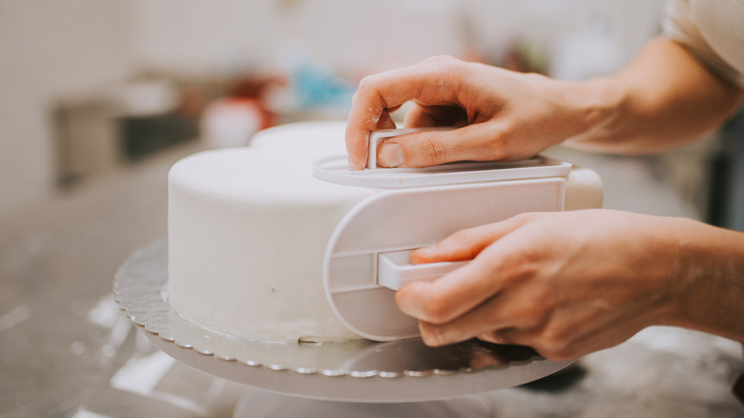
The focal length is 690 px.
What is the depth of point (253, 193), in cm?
39.3
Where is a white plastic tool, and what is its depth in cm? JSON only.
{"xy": [428, 221], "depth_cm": 39.2}
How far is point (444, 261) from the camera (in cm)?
37.4
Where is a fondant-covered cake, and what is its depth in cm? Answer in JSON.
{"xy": [294, 225], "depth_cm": 39.0}
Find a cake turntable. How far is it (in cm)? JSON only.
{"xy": [323, 361], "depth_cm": 38.3}
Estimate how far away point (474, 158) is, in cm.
42.1
